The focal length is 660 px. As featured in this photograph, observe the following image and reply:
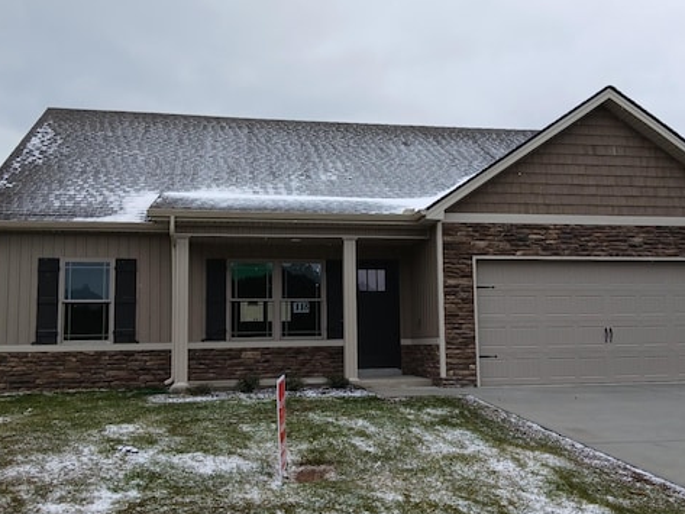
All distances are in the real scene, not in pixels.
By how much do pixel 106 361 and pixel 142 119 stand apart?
6.67 m

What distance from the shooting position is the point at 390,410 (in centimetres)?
845

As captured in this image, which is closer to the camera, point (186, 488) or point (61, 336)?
point (186, 488)

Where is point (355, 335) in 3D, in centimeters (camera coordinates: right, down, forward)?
(22, 129, 1091)

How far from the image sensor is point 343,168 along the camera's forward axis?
45.3 ft

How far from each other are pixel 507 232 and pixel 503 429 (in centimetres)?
445

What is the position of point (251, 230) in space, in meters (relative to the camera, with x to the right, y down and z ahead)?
(-1.49, -0.42, 10.89)

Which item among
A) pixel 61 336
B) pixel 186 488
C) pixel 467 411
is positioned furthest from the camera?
pixel 61 336

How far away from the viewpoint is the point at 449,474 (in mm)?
5599

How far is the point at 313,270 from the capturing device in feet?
40.0

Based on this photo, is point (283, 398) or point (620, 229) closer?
point (283, 398)

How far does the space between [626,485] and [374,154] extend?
10367 millimetres

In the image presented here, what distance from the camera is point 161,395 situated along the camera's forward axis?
398 inches

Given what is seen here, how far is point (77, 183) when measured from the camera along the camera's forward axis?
1239cm

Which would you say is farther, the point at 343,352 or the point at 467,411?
the point at 343,352

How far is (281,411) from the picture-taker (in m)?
5.48

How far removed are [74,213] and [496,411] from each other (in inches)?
298

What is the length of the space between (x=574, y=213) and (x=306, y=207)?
182 inches

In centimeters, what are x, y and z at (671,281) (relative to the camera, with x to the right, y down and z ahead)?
(581, 44, 1160)

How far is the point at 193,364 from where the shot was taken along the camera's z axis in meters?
11.4

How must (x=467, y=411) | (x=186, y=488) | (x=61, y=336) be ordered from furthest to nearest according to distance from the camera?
(x=61, y=336) → (x=467, y=411) → (x=186, y=488)

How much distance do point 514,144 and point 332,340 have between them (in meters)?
7.55

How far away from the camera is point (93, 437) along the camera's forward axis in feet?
22.2
